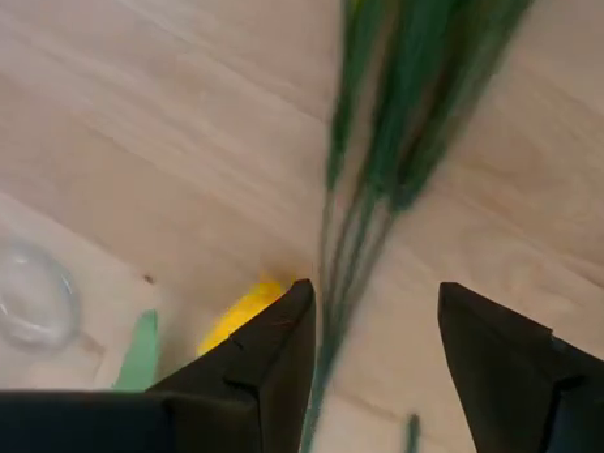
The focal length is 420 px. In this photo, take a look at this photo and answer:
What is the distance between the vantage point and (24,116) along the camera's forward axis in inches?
7.03

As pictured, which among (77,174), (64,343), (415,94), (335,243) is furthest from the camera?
(64,343)

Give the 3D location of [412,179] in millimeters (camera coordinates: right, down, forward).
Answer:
(37, -16, 139)

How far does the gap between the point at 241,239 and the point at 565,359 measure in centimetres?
12.5

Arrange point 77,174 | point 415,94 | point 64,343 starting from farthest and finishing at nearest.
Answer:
point 64,343 → point 77,174 → point 415,94

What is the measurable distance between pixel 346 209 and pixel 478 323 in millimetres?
80

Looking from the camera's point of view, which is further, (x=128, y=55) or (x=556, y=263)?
(x=128, y=55)

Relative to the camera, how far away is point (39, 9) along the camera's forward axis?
16.3cm

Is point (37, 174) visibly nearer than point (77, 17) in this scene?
No

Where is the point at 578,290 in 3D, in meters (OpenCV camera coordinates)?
(0.095, 0.022, 0.135)

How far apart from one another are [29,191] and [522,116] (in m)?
0.195

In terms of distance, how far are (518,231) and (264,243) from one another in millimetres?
92

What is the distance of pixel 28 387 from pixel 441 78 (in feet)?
0.801

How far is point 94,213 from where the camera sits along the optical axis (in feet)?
0.601

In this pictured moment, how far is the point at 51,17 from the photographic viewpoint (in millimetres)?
162

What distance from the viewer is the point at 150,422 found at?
0.036 metres

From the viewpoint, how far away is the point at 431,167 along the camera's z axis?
0.137 m

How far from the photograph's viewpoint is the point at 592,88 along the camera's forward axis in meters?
0.117

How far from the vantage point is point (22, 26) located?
16.7 cm

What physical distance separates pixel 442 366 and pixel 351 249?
0.058m

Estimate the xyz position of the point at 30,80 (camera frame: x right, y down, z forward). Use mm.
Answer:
(-103, -56, 173)

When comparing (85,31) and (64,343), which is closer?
(85,31)

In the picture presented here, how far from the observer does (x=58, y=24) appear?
162 millimetres
